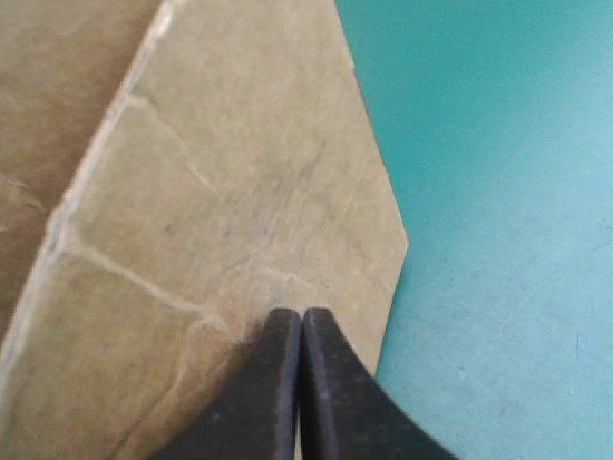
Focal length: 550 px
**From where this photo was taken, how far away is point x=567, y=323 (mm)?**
229

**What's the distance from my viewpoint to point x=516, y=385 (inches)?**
8.8

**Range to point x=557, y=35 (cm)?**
28.9

